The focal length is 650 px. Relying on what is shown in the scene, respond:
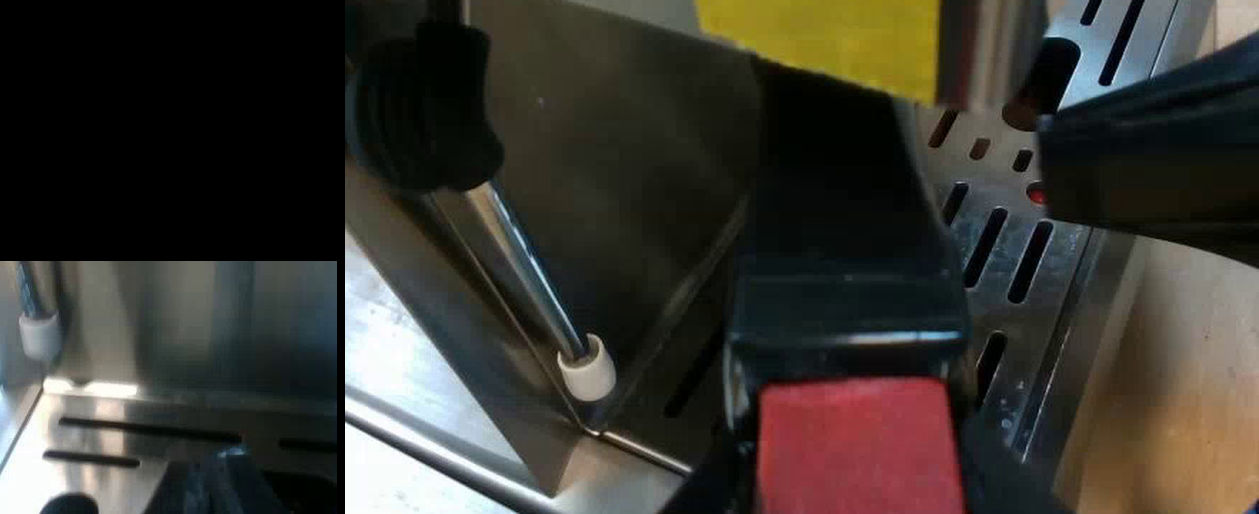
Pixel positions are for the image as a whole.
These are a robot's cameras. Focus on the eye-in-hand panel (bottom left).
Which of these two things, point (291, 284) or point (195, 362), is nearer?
point (291, 284)

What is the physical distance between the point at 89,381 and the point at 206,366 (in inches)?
1.86

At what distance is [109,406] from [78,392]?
1.5cm

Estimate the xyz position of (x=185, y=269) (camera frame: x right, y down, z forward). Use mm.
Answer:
(6, -39, 213)

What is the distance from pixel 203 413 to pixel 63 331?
60 mm

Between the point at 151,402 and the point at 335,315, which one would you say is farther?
the point at 151,402

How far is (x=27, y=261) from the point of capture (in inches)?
8.51

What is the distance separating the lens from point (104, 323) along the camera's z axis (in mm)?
235

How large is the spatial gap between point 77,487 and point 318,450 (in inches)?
3.23

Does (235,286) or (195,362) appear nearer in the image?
(235,286)

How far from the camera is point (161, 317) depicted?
228 millimetres

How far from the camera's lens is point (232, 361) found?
0.233 meters

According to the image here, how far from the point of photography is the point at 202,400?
0.243 m

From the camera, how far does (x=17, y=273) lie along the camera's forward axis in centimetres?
21.9

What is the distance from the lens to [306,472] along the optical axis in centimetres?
21.3

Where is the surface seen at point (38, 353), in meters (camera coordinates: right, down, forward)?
(-0.046, -0.012, 0.235)

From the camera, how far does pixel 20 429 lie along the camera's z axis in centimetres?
24.3
